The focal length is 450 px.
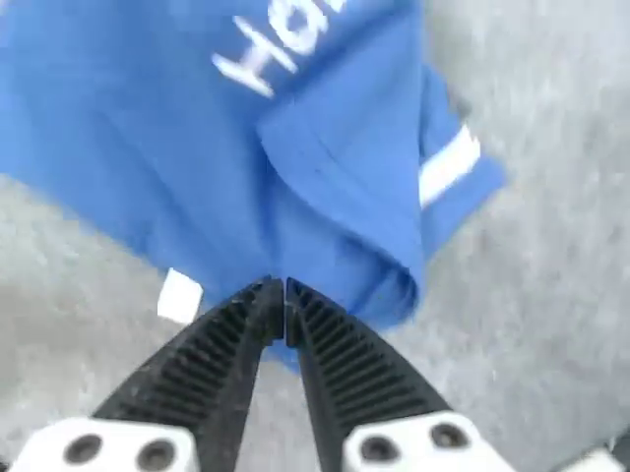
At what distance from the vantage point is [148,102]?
0.166 m

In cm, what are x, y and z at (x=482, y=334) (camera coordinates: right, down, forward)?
(8.1, 4.9, 20.9)

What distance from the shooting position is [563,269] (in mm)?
196

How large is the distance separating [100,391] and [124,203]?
109mm

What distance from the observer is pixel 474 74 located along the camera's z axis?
0.167 m

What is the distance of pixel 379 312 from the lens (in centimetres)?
18.2

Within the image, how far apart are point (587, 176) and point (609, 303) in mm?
63

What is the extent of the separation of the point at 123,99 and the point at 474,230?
149 millimetres

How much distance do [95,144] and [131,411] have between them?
12.1 cm

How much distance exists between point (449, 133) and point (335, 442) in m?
0.126

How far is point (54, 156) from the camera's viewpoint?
0.560 feet

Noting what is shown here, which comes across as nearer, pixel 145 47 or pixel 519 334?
pixel 145 47

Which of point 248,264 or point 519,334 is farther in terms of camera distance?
point 519,334

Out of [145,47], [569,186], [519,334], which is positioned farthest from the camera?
[519,334]

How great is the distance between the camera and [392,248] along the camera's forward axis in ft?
0.542

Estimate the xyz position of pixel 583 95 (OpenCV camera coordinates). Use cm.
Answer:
(10.3, -5.1, 16.9)

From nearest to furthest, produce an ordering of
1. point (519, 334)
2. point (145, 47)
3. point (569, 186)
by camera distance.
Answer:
point (145, 47) → point (569, 186) → point (519, 334)

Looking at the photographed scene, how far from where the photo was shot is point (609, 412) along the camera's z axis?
0.225m

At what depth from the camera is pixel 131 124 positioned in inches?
6.65

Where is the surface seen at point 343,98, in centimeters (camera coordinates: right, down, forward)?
(1.2, -4.7, 16.1)

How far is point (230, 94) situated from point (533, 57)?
0.367 ft

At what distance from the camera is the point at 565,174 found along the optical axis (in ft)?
0.593
